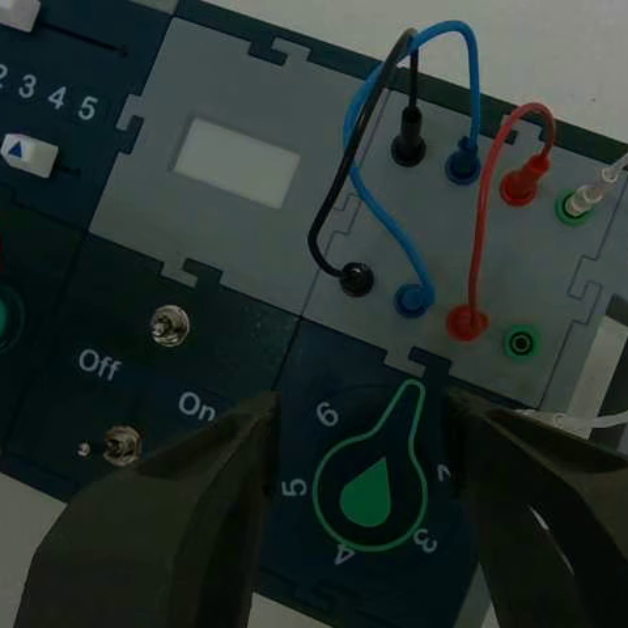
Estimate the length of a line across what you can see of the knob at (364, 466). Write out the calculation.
Physical size ≈ 3.7 cm
Opposite edges: (316, 467), (420, 465)
Size in pixels = √((420 − 316)² + (467 − 465)²) = 104 px
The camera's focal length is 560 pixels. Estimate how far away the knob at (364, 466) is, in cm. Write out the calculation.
Depth = focal length × physical size / size in pixels = 560 × 3.7 / 104 = 19.9 cm
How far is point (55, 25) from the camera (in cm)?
24.0
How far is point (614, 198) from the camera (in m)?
0.21
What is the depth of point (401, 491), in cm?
19.7
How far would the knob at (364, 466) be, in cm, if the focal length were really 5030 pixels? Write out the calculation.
Depth = focal length × physical size / size in pixels = 5030 × 3.7 / 104 = 179.0 cm
